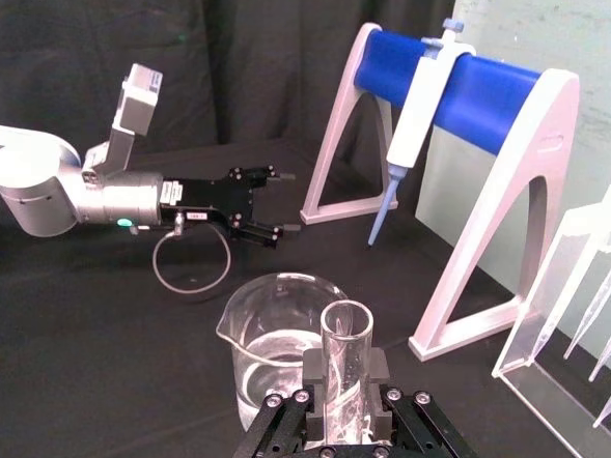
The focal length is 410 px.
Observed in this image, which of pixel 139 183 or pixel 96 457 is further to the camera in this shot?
pixel 139 183

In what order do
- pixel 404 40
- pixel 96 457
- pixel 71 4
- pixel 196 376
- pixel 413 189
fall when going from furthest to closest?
1. pixel 413 189
2. pixel 71 4
3. pixel 404 40
4. pixel 196 376
5. pixel 96 457

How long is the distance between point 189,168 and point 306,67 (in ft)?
1.038

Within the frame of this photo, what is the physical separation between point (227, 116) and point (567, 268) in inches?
27.59

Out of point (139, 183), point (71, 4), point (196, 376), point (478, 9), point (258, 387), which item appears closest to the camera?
point (258, 387)

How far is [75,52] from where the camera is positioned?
0.685 m

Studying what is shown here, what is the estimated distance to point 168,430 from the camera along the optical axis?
34.0 cm

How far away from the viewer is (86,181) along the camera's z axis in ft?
1.304

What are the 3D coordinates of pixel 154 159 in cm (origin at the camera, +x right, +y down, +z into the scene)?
(-29.4, -13.6, 79.8)

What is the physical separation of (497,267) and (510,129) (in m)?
0.627

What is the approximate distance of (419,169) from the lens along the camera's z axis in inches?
37.35

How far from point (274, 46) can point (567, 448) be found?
76.9 centimetres

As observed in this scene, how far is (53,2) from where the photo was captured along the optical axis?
640 mm

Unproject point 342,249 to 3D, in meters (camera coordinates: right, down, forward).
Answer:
(0.053, 0.029, 0.577)

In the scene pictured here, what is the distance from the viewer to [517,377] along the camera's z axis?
39.0cm

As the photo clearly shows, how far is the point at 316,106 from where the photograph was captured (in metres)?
0.893

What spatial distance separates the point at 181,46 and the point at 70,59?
0.599 feet

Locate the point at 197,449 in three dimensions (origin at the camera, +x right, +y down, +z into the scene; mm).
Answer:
(-88, 179, 329)

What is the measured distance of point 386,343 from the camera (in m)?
0.442

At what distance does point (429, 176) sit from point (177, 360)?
78.2 centimetres

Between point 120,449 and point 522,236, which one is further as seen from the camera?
point 522,236

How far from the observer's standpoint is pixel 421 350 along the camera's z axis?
16.22 inches
